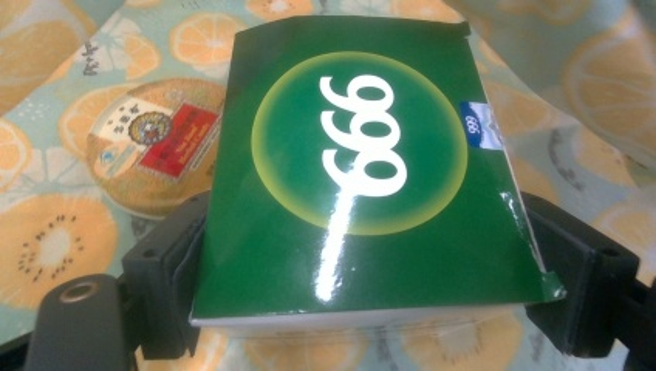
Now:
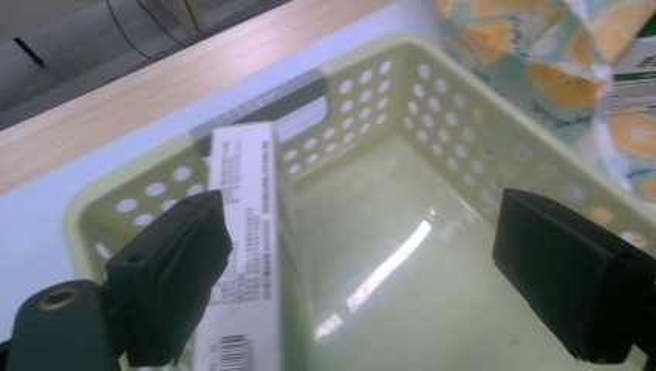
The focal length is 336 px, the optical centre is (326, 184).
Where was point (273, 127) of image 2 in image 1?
out of view
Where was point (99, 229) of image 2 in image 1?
out of view
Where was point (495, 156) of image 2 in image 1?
out of view
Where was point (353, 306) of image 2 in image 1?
out of view
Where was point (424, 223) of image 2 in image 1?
out of view
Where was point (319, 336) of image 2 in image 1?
out of view
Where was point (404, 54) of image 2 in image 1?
out of view
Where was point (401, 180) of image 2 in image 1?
out of view
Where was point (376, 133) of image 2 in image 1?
out of view
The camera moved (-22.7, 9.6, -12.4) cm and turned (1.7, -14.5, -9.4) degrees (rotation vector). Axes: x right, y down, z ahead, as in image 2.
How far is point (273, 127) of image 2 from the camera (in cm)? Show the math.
Match in image 1: out of view, so can't triangulate
Depth ~ 15.6 cm
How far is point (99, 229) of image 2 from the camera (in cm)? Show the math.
Match in image 1: out of view, so can't triangulate
Depth ~ 15.9 cm
